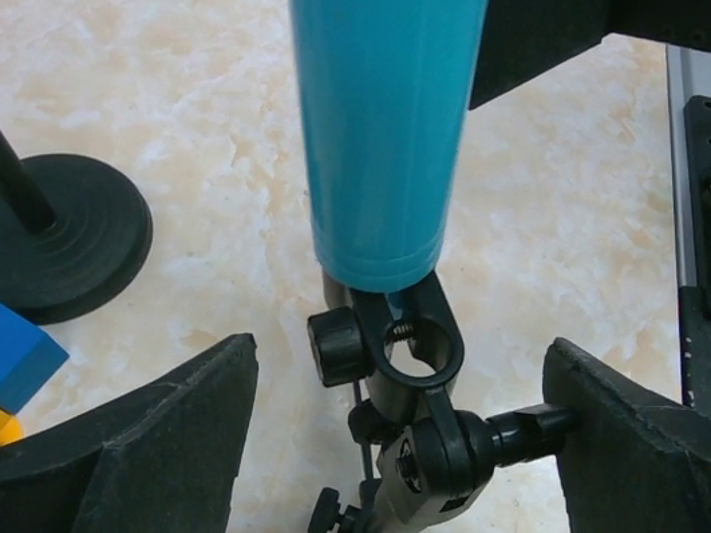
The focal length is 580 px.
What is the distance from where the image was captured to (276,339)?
1.082 ft

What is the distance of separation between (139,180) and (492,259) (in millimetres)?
230

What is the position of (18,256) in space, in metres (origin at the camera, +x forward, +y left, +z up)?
(0.325, 0.183, 0.005)

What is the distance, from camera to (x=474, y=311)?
0.35 metres

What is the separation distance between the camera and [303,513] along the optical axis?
0.935 feet

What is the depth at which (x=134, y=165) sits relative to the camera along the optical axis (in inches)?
15.10

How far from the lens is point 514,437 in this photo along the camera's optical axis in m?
0.12

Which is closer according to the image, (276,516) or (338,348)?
(338,348)

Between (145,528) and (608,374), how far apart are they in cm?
8.8

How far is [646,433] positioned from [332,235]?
0.07 metres

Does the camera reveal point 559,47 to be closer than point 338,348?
No

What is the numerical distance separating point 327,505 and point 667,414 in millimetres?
199

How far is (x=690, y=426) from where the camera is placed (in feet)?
0.28

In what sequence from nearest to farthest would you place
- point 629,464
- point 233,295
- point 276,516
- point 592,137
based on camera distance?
1. point 629,464
2. point 276,516
3. point 233,295
4. point 592,137

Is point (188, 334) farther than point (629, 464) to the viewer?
Yes

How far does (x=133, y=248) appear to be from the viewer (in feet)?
1.11

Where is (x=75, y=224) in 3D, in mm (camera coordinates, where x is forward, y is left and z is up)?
(338, 158, 24)

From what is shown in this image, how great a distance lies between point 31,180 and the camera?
312mm

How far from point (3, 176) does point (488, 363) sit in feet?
0.89

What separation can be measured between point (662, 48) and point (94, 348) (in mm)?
495

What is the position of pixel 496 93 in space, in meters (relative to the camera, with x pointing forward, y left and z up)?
(0.167, -0.041, 0.050)

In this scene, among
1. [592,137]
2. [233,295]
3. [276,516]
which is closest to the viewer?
[276,516]

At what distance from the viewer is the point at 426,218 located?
11.9 centimetres
